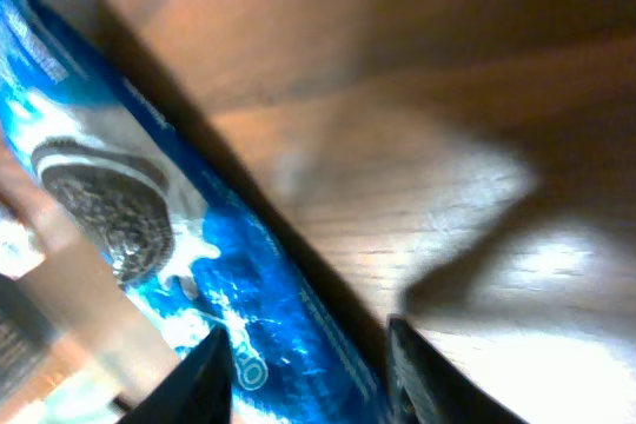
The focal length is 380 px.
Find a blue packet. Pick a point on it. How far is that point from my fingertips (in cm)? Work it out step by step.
Where the fingertips would meet: pixel (297, 350), depth ≈ 9.5 cm
Blue packet: pixel (205, 272), depth ≈ 9.4 cm
Ahead = object depth - fingertip depth = 9.4 - 9.5 = -0.1 cm
Right of the fingertips ≈ -2.2 cm
Down from the fingertips ≈ -2.0 cm
Straight-line distance = √(ahead² + right² + down²) = √((-0.1)² + (-2.2)² + (-2.0)²) = 3.0 cm
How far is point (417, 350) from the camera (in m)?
0.073
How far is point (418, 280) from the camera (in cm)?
8.4
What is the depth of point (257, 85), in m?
0.078
